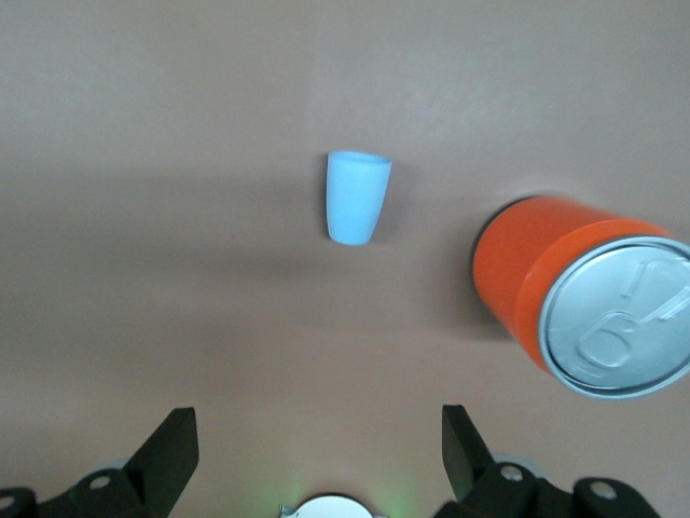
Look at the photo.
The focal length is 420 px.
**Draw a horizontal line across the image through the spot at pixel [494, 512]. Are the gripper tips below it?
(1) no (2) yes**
(1)

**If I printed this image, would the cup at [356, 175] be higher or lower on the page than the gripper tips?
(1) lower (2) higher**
(2)

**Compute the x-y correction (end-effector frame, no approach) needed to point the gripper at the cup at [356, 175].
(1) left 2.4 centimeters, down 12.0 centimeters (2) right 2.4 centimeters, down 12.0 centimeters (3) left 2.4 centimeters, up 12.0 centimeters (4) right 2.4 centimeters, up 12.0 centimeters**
(4)

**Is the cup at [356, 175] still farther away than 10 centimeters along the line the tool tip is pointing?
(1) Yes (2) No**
(1)

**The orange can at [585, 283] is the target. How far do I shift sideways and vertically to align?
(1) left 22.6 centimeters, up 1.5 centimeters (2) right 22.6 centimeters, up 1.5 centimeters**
(2)

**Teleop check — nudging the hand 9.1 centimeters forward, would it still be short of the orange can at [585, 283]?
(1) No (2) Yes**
(2)

